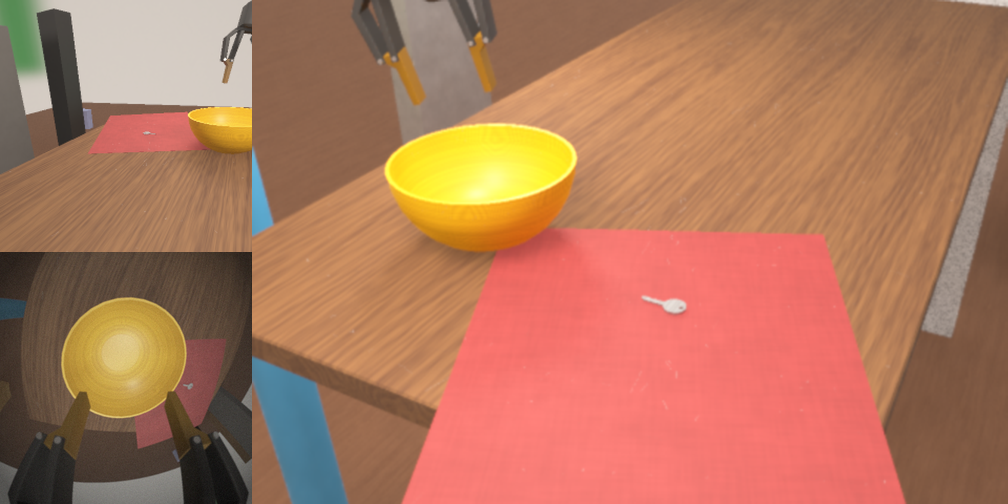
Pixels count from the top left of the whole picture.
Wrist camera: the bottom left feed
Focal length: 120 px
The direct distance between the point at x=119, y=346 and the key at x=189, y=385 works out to 9 in.
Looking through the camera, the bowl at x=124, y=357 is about 9 in away.
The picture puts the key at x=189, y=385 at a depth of 13 in.
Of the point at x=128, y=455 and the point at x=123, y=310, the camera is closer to the point at x=123, y=310.
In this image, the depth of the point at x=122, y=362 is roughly 10 in.
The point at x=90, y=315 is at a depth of 5 in.
